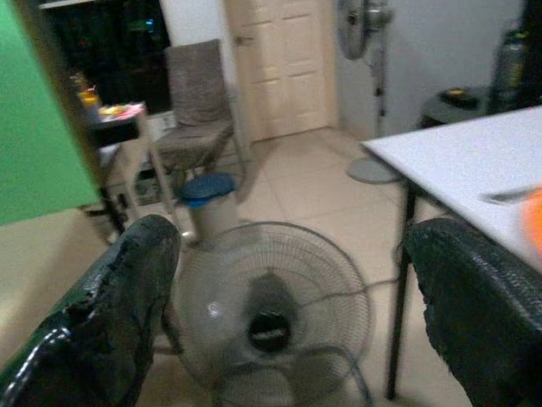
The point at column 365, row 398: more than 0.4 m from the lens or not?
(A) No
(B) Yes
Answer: B
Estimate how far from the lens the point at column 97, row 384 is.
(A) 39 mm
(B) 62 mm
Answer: B
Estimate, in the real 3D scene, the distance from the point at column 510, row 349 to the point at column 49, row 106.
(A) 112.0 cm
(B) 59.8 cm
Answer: B
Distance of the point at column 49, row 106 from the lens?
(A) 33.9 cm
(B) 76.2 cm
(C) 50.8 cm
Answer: C
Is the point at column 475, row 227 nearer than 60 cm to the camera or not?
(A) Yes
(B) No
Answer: A
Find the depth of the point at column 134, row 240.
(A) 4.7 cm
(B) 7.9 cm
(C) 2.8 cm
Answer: B
